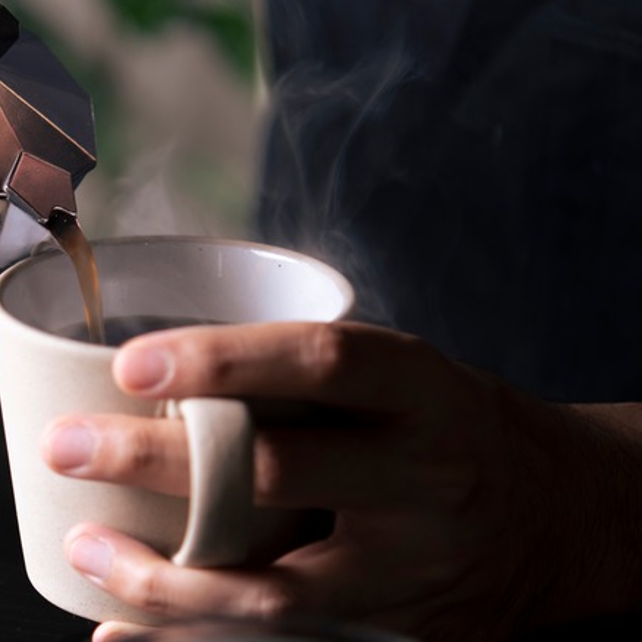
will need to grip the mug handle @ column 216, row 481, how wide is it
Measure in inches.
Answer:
Approximately 0.5 in.
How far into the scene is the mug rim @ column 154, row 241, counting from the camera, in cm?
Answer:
Approximately 55.3 cm.
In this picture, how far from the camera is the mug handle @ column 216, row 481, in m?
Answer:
Approximately 0.457 m.
